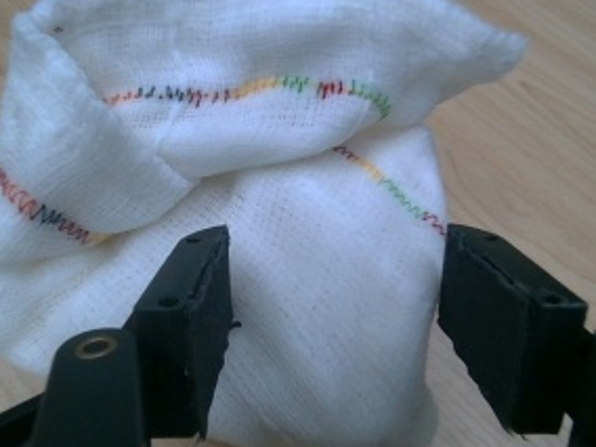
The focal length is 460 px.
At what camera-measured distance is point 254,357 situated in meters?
0.095

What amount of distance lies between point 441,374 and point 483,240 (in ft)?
0.208

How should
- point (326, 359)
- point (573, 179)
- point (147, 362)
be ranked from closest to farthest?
point (147, 362) < point (326, 359) < point (573, 179)

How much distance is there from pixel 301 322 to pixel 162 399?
33mm

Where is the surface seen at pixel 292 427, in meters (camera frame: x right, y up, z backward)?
(-0.001, -0.042, -0.093)

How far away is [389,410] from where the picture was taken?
0.299 ft

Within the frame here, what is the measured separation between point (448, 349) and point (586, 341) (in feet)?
0.246

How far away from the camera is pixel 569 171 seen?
184 mm

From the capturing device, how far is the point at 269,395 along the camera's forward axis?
9.4 cm

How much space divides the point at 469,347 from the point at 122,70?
9.7 centimetres

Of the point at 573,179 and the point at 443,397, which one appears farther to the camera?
the point at 573,179

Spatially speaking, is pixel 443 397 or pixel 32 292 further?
pixel 443 397

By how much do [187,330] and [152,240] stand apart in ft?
0.153

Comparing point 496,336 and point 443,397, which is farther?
point 443,397

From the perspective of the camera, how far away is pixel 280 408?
3.67 inches

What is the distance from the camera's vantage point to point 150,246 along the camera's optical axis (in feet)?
0.353

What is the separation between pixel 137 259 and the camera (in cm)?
10.6

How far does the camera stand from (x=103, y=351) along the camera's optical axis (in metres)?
0.065

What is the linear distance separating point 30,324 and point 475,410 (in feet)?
0.394

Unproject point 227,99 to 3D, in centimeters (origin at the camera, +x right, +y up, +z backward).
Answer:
(-1.6, 2.9, -10.6)

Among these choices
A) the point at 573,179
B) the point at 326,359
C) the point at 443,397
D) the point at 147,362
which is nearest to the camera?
the point at 147,362

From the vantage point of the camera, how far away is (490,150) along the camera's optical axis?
0.186 metres

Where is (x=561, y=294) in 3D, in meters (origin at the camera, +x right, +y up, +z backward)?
(0.040, -0.011, -0.068)
